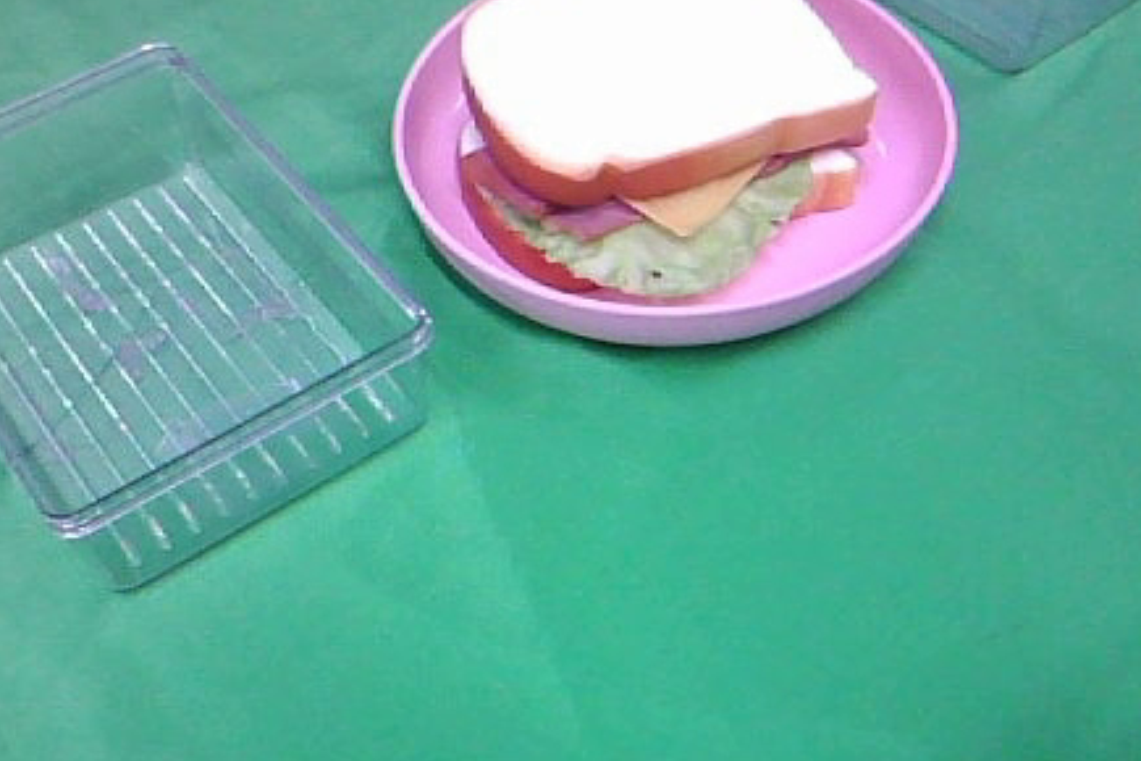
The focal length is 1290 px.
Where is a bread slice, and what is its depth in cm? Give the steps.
Position in the image: (612, 85)
Edge pixels: (468, 89), (874, 89)
Apparent size = 874 - 468 = 406 px
Real size ~ 14.5 cm
Distance = focal length * real size / apparent size = 1290 * 14.5 / 406 = 46.1 cm
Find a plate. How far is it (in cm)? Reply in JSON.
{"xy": [822, 261], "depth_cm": 48.2}
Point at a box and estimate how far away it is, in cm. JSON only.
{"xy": [177, 342], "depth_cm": 47.8}
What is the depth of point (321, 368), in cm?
46.8
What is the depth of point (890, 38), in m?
0.517
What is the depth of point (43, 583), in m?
0.423
